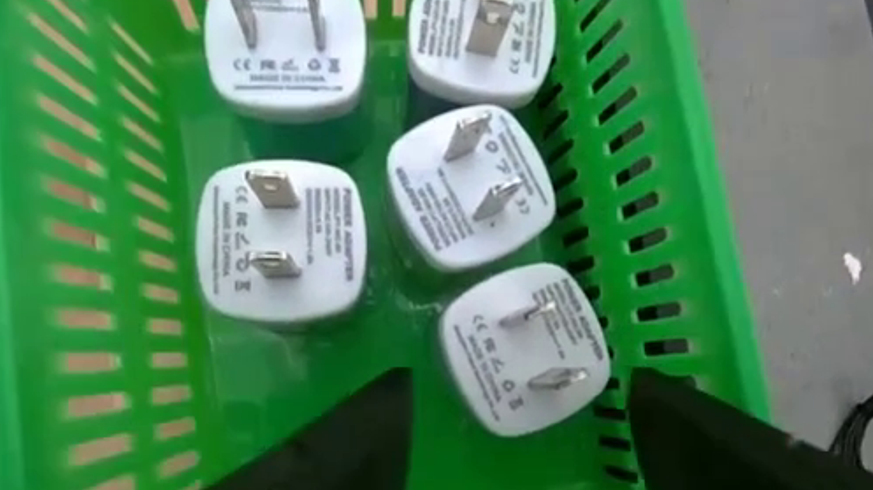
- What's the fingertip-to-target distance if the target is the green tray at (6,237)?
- 8.4 cm
